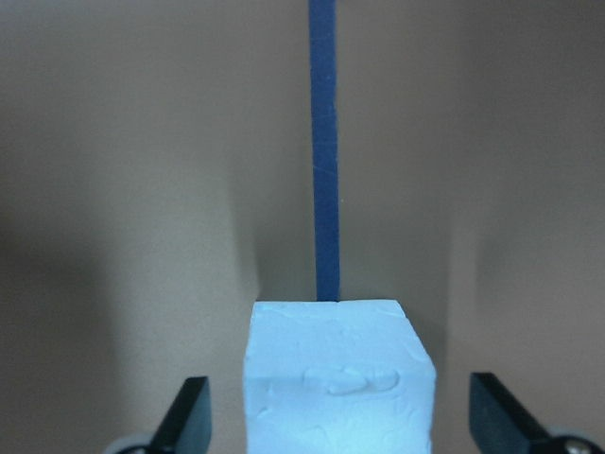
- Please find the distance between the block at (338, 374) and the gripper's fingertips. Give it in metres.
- 0.035 m
